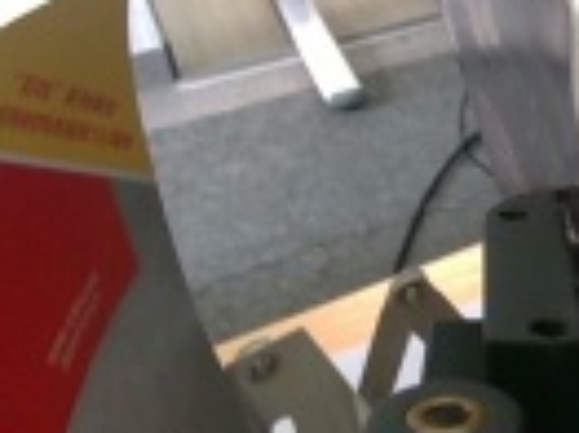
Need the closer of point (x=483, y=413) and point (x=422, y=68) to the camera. point (x=483, y=413)
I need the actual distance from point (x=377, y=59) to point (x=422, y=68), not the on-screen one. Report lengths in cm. 9 cm
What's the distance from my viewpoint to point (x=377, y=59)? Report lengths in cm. 185 cm
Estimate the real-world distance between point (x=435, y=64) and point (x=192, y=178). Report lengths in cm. 51 cm
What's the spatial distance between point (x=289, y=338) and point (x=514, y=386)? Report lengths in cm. 19 cm
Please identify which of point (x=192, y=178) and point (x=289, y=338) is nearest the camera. point (x=289, y=338)
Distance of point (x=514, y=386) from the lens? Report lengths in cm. 8 cm
